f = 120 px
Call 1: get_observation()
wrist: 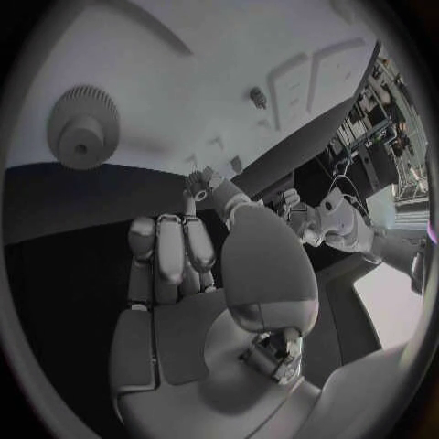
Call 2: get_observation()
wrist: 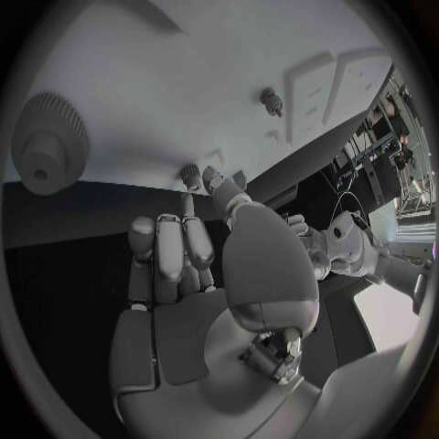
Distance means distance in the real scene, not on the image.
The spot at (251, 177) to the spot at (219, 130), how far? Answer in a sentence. As the crow flies, the spot at (251, 177) to the spot at (219, 130) is 15.2 centimetres.
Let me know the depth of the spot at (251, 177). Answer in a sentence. The spot at (251, 177) appears at a camera distance of 23.5 centimetres.
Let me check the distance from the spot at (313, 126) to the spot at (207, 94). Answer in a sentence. distance from the spot at (313, 126) to the spot at (207, 94) is roughly 16.5 centimetres
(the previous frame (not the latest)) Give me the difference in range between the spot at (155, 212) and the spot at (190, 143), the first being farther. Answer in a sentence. Along the viewing axis, the spot at (155, 212) lies beyond the spot at (190, 143) by 12.8 centimetres.
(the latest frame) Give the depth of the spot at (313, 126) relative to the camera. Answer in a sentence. As far as I can tell, the spot at (313, 126) is 12.7 centimetres from the camera.
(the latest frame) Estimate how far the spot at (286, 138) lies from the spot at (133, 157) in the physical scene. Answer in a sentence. A straight line from the spot at (133, 157) to the spot at (286, 138) would be 18.9 centimetres long.
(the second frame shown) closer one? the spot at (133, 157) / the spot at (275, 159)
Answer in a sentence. Weighing the spot at (133, 157) against the spot at (275, 159) for camera distance, the nearer is the spot at (133, 157).
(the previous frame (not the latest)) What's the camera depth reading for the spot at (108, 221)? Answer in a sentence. From the lens, the spot at (108, 221) is about 17.8 centimetres away.
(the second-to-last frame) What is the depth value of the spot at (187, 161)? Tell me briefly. The depth of the spot at (187, 161) is 16.4 centimetres.
